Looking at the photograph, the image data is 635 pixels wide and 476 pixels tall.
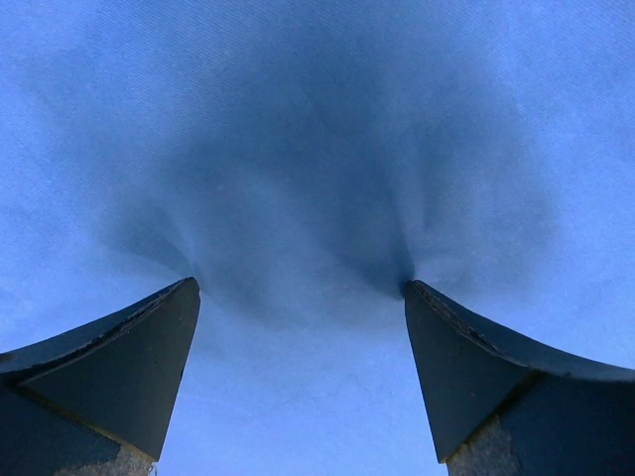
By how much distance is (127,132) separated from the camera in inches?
5.01

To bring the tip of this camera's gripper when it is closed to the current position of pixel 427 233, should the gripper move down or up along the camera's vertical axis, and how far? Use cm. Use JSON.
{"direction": "up", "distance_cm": 1.9}

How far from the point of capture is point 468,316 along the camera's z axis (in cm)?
10.2

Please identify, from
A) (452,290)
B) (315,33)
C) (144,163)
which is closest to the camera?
(315,33)

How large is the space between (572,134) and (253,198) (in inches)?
4.14

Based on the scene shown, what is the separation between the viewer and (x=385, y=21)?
0.348 feet

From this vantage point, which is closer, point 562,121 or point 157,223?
point 562,121

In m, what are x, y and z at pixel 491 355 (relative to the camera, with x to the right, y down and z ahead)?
(0.035, 0.023, 0.078)

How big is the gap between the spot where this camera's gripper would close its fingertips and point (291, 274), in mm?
7

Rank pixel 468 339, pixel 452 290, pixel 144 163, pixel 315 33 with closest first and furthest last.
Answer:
pixel 468 339, pixel 315 33, pixel 144 163, pixel 452 290

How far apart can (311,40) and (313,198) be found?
0.164 feet

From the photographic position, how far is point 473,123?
12.0 centimetres

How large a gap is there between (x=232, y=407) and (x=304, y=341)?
64mm

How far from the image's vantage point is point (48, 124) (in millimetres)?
128

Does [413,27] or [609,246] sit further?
[609,246]

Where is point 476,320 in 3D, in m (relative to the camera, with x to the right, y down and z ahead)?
(0.041, 0.021, 0.099)

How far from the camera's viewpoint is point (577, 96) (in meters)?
0.114

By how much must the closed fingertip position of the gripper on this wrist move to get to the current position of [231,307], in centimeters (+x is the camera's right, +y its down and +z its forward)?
(-3.1, 1.2, 1.6)

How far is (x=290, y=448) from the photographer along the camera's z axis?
8.60 inches

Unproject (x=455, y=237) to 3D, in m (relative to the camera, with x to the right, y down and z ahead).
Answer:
(0.051, -0.001, 0.141)

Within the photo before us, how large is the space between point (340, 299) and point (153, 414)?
8.0 cm

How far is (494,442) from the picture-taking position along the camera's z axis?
2.98 inches

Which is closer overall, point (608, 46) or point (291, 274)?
point (608, 46)

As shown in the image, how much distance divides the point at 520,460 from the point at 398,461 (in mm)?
174

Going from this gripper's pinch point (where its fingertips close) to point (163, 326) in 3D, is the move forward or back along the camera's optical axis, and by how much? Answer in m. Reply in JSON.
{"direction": "back", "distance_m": 0.035}

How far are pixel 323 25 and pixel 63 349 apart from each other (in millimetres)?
103

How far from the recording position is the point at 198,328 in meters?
0.173
